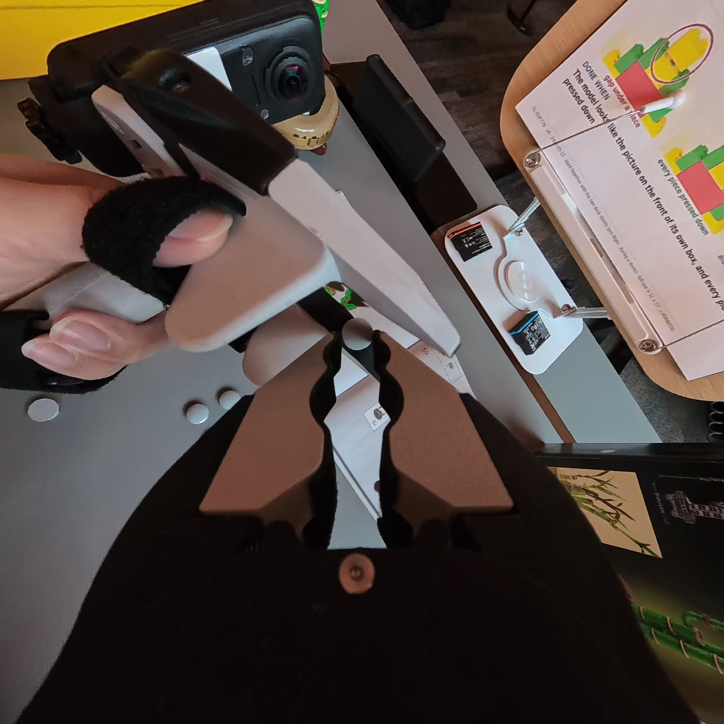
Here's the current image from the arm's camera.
Input: Which is the closer of the two, the spot at pixel (330, 604) or the box seen at (642, 509)?
Output: spot at pixel (330, 604)
Input: Please determine how far apart the spot at pixel (44, 271) and the bench seen at (117, 470) are. [centimeters] Digits only.
Output: 18.2
Input: What distance separates the spot at pixel (44, 271) from the camera, in centimeters? Digits only.
Output: 9.5
Input: How much larger is the depth of the spot at pixel (506, 275) than that of the bench seen at (117, 470), in centimeters? Digits only.
Output: 19.2
Input: What depth does the camera see the spot at pixel (123, 468) at, in centimeters? Digits only.
Output: 22.1
Input: Quick one: depth of the spot at pixel (503, 43), in centimeters? Digits only.
Output: 204.9
Input: Estimate how far from the lens the spot at pixel (49, 166) is. [centimeters] Digits only.
Output: 9.9
